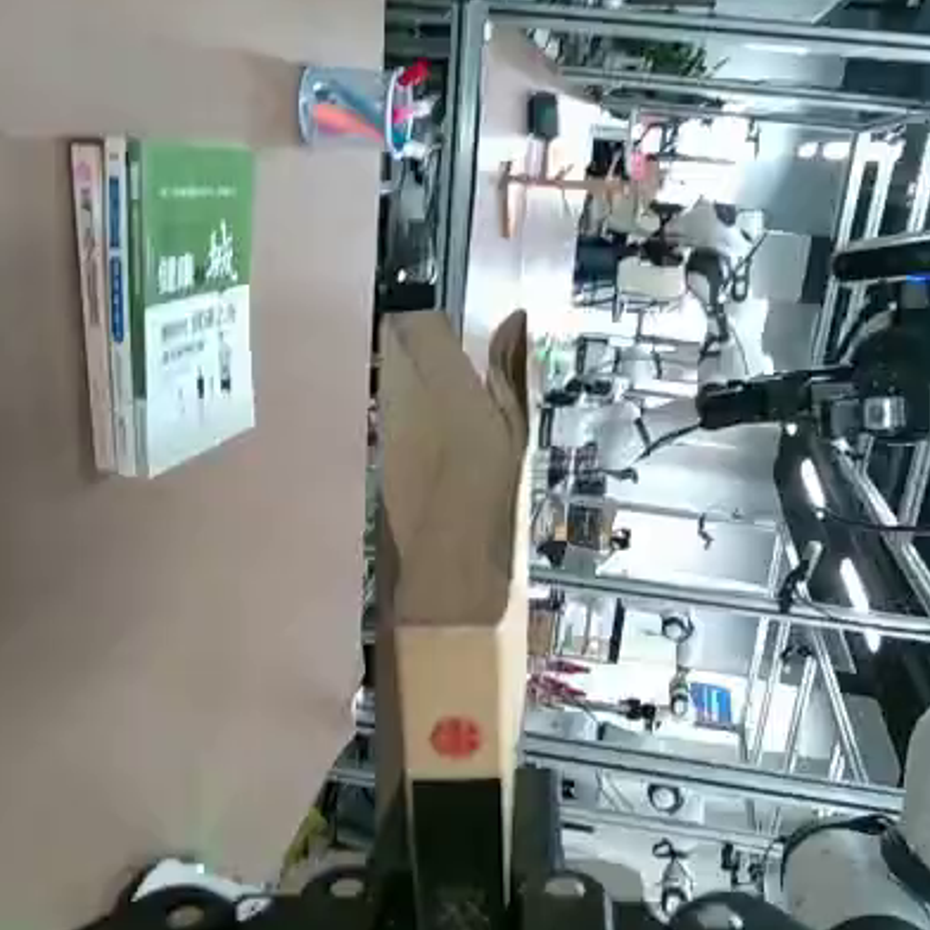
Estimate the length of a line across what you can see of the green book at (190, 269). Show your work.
Actual size ≈ 23.5 cm
Endpoints: (190, 145), (190, 456)
Size in the image = 456 − 145 = 311 px
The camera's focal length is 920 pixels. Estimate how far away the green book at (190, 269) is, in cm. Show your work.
Depth = focal length × actual size ÷ size in the image = 920 × 23.5 ÷ 311 = 69.5 cm
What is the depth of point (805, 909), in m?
0.65
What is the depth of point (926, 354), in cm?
54.3
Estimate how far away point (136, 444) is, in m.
0.67
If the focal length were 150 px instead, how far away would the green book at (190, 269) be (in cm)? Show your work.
Depth = focal length × actual size ÷ size in the image = 150 × 23.5 ÷ 311 = 11.3 cm
